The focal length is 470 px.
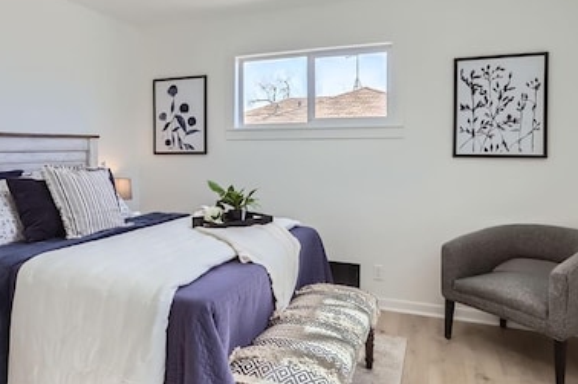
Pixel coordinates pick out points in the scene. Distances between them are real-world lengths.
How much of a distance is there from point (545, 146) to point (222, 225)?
7.67 ft

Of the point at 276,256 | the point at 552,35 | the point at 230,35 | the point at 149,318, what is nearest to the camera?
the point at 149,318

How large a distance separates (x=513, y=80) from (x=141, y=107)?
3.17 m

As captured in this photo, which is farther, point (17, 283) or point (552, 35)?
point (552, 35)

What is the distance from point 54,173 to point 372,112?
2.47 meters

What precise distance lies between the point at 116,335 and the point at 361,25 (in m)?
3.05

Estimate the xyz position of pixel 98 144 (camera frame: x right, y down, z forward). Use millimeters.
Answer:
(-1681, -417, 3912)

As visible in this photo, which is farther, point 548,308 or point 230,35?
point 230,35

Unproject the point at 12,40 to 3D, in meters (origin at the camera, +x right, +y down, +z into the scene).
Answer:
(-1.95, -1.07, 3.01)

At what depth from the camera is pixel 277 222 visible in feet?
9.60

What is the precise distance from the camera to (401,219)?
12.5 feet

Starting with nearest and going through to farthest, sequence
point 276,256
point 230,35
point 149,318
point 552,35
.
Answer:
1. point 149,318
2. point 276,256
3. point 552,35
4. point 230,35

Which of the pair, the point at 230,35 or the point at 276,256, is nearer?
the point at 276,256

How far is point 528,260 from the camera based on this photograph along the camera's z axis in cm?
357

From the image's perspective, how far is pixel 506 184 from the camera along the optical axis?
359 cm

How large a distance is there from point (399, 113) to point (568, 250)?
1412 mm

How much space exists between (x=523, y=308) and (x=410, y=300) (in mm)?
1066

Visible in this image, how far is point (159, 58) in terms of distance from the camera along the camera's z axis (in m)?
4.37

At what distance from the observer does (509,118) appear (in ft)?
11.5

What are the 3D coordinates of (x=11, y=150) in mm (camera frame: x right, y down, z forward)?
(-1911, -282, 2981)

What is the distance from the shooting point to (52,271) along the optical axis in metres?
1.87

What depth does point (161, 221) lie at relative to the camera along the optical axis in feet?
10.2

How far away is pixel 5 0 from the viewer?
2.91 metres
